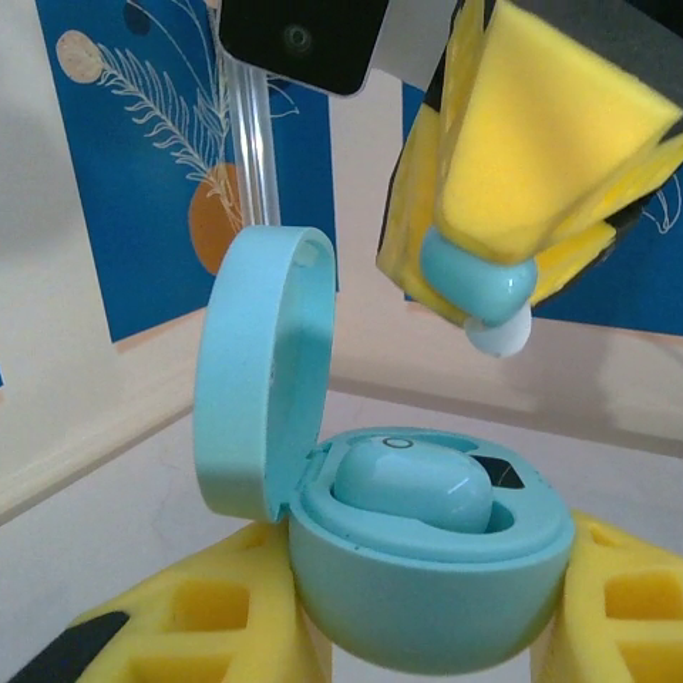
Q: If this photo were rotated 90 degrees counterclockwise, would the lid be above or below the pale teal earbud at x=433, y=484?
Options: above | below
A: below
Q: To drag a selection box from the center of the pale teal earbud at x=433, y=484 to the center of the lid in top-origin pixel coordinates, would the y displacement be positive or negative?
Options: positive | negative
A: negative
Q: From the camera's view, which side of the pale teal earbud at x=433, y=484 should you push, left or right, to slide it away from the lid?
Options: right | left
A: left
